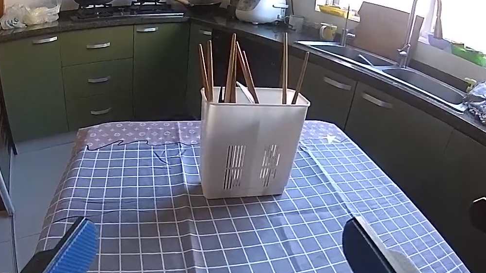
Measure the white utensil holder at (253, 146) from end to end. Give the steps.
Physical size: about 13.9 cm
Edges: (200, 142), (298, 143)
Apparent size = sqrt((298 - 200)^2 + (143 - 142)^2) = 98 px
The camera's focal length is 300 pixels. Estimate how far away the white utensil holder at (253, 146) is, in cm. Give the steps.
Depth = focal length * physical size / apparent size = 300 * 13.9 / 98 = 42.6 cm
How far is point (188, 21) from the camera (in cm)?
188.6
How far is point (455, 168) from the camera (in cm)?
72.0
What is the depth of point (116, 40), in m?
1.70
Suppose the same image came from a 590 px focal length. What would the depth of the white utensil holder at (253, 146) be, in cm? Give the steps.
Depth = focal length * physical size / apparent size = 590 * 13.9 / 98 = 83.7 cm
